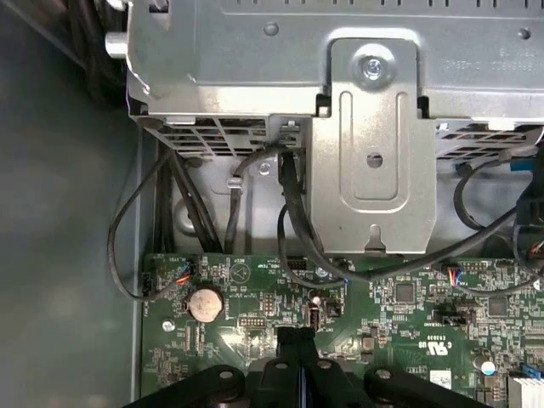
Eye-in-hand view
Need depth of the coin battery @ [205, 303] from the camera. (Unit: centimetres)
20.2
How far from the camera would you say the surface at [275, 175] is? (Unit: centimetres)
22.5
The metal drive cage @ [374, 127] is how far from the camera? (Unit: centimetres)
13.0
Please report the distance between the lens and the surface at [235, 264]. (Unit: centimetres)
20.9
The surface at [158, 367]: how much farther than the surface at [444, 98]? (Unit: centimetres)
7.4
Range to the surface at [151, 190]? (Unit: centimetres)
21.8
What's the range from the camera to the surface at [14, 49]? (Unit: centimetres)
10.5
Find the depth of the surface at [143, 58]. (Unit: centimetres)
13.0
